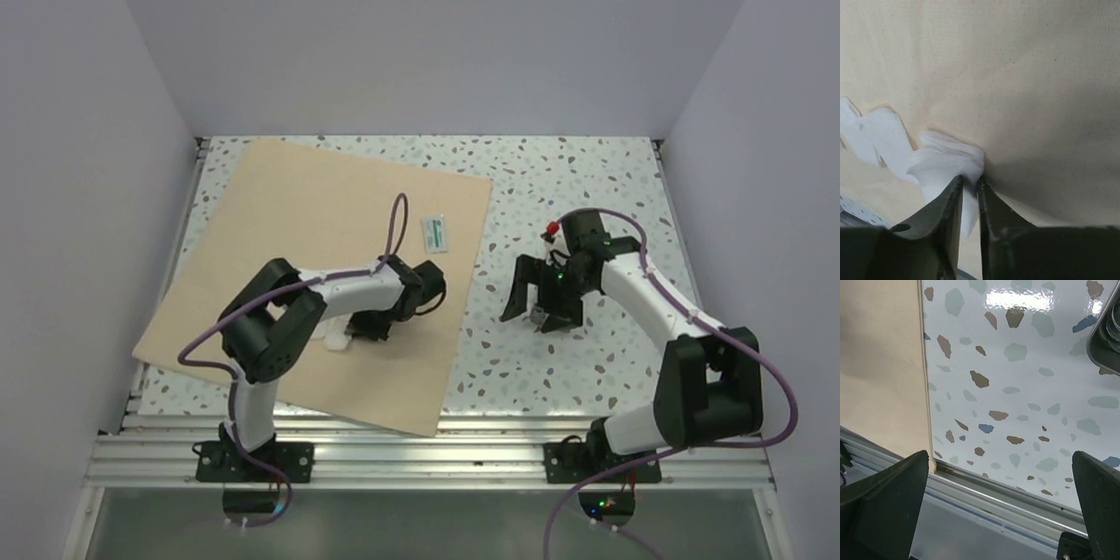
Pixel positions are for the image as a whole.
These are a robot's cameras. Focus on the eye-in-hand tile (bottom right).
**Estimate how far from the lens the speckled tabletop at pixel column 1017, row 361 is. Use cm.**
19.8 centimeters.

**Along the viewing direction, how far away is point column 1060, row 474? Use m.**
0.252 meters.

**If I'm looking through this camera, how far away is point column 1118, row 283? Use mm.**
131 millimeters.

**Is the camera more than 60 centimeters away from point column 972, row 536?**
No.

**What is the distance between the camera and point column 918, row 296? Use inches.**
8.1 inches.

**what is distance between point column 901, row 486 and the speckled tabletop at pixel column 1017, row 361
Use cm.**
12.9 centimeters.

